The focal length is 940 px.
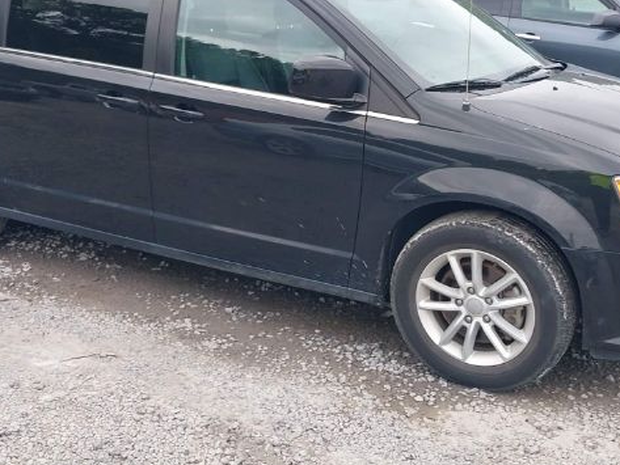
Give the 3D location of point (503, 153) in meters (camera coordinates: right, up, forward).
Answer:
(0.80, 0.33, 3.85)

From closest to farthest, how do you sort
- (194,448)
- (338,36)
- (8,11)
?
(194,448) < (338,36) < (8,11)

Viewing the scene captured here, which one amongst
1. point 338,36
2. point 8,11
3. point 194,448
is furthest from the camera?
point 8,11

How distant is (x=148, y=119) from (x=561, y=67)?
224cm

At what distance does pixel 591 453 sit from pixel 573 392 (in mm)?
516

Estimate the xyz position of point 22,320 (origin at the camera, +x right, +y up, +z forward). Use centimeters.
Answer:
(-142, -43, 468)

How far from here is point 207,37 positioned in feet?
14.9

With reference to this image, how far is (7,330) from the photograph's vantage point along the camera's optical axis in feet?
14.9

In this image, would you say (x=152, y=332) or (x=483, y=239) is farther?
(x=152, y=332)

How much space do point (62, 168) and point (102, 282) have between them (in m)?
0.68

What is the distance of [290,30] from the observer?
434 centimetres

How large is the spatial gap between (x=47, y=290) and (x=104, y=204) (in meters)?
0.59

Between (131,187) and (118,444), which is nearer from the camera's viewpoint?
(118,444)

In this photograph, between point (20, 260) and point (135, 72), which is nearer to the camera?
point (135, 72)

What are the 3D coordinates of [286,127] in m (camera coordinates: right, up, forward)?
(-0.11, 0.48, 4.26)

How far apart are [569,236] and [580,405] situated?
728 mm

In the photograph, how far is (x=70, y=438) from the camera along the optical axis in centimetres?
360

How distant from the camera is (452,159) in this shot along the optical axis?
3.93 metres

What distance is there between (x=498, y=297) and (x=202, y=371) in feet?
4.34

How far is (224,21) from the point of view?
14.8 feet

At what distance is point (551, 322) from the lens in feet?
12.4

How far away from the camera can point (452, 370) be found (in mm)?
4030

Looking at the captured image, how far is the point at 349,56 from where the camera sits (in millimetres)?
4166
